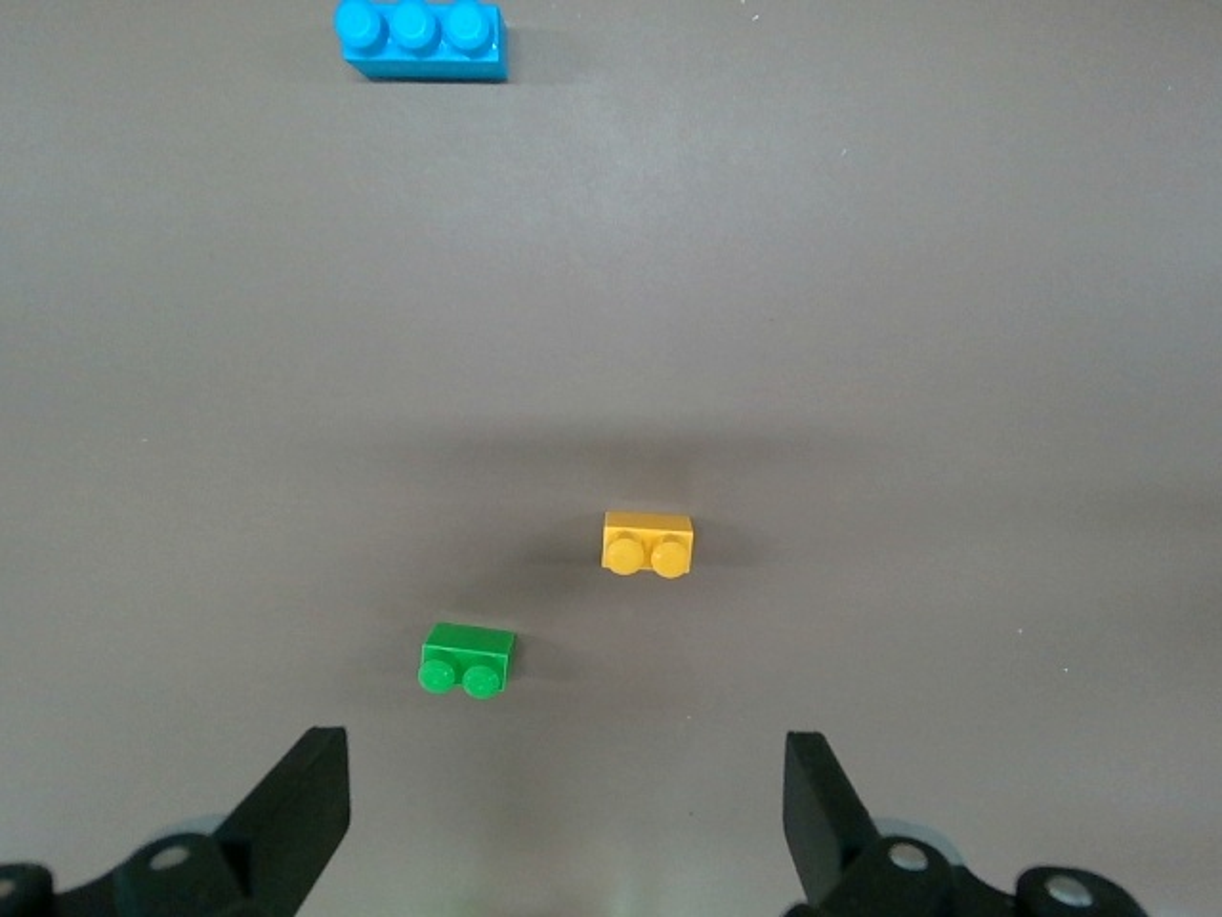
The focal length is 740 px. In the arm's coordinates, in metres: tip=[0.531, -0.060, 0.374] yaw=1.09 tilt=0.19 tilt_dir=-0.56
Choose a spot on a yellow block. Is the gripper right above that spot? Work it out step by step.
Yellow block: at (648, 543)
Spot straight below the gripper: (609, 408)
Offset right in the picture ≈ 0.026 m
Offset up in the picture ≈ -0.086 m
Picture right, in the arm's axes = (cos(yaw), sin(yaw)) = (cos(1.09), sin(1.09)) = (0.462, 0.887)
Picture up, in the arm's axes = (-sin(yaw), cos(yaw)) = (-0.887, 0.462)
Move = offset right · picture right + offset up · picture up = 0.026 · (0.462, 0.887) + (-0.086) · (-0.887, 0.462) = (0.088, -0.017) m
Goal = tip + move = (0.531, -0.060) + (0.088, -0.017) = (0.619, -0.077) m
Distance to move = √(0.088² + (-0.017)²) = 0.090 m
Lined up (within 0.02 m)? 0.090 ≥ 0.02, so no
